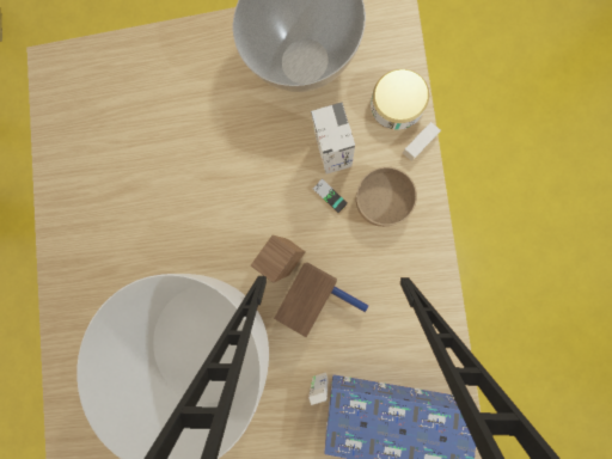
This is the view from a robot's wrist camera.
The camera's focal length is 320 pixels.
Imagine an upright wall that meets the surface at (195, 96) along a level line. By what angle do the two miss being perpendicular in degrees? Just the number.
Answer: 0
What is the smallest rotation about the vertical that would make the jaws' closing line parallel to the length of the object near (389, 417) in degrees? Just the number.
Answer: 7
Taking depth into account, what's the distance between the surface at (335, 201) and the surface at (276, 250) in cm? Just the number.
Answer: 16
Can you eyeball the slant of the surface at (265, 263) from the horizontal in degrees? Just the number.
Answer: 0
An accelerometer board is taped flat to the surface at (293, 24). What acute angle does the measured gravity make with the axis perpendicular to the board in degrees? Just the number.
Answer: 50
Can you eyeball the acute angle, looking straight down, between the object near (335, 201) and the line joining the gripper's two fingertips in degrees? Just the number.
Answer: 44
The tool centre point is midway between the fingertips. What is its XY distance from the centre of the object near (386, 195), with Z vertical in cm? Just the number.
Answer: 12
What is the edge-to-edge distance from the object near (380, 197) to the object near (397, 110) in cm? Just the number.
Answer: 7
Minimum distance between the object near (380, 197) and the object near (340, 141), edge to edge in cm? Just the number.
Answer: 3
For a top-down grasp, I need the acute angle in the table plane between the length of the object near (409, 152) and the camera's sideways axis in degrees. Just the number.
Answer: 46
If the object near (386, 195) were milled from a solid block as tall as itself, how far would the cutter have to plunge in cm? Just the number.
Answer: 3
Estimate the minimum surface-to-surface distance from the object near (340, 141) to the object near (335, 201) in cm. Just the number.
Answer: 1
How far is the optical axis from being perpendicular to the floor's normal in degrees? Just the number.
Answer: 83
